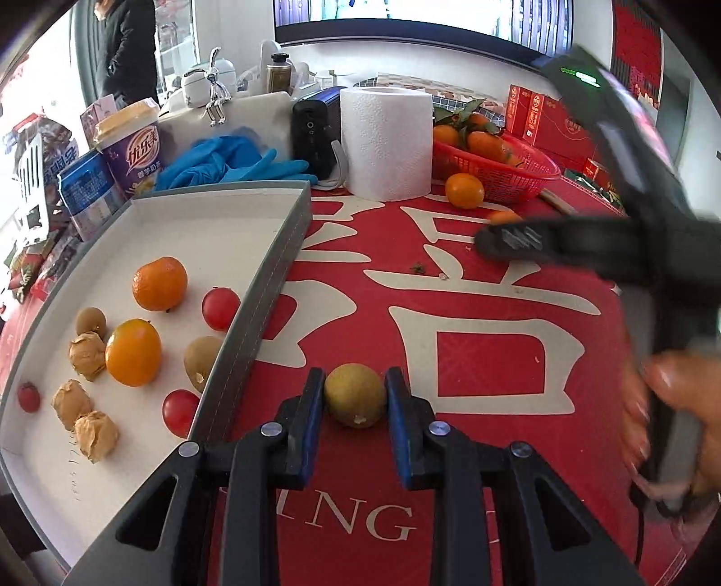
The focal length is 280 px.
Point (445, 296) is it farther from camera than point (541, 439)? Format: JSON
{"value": true}

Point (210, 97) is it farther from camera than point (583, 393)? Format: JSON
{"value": true}

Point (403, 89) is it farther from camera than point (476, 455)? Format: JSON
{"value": true}

